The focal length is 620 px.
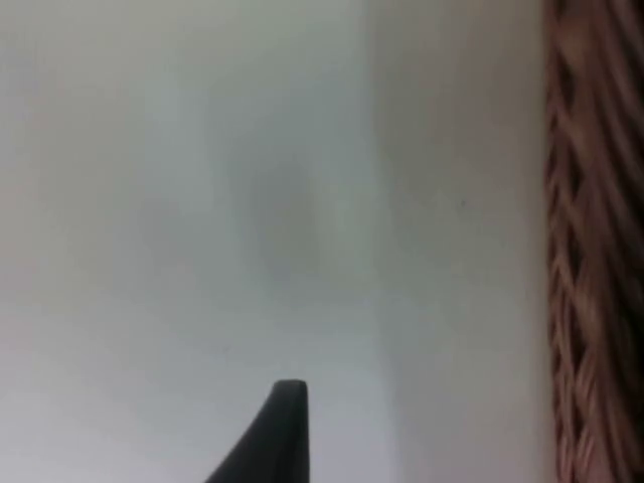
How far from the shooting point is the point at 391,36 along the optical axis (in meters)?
0.170

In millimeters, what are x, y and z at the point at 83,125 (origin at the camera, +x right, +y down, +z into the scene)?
(-62, -32, 158)

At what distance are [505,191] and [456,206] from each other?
0.050 ft

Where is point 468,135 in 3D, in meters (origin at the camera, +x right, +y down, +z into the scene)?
(0.041, -0.034, 0.178)

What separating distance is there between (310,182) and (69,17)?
7.3cm

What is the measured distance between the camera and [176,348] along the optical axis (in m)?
0.171

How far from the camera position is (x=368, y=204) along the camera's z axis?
0.576ft

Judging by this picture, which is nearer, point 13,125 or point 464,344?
point 13,125

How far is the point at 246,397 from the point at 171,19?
0.104 meters

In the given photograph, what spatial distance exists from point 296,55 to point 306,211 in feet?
0.137

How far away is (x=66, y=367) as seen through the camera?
0.544 feet

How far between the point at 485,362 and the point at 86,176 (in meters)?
0.126

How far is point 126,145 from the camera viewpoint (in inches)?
6.34

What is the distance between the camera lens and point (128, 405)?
170mm

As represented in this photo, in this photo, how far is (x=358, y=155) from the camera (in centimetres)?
17.3

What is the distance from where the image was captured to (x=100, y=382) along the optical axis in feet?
0.552

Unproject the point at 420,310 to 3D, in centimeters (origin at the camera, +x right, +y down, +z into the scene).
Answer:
(2.8, 1.7, 18.3)

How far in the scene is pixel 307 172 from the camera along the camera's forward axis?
0.171 m

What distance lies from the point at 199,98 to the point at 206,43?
1.4 centimetres

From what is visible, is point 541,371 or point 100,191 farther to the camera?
point 541,371

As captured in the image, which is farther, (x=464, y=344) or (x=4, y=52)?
(x=464, y=344)
